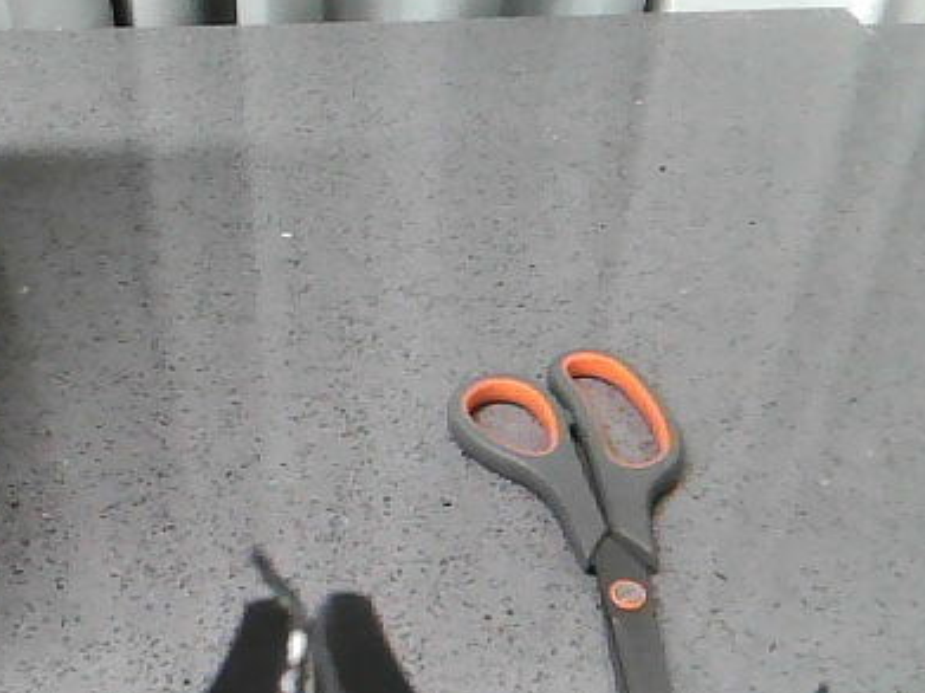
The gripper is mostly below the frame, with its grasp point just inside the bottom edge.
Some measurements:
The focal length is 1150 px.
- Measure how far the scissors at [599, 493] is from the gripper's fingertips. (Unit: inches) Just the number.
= 11.2
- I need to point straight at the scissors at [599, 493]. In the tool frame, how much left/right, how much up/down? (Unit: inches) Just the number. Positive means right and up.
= (3.8, -4.2)
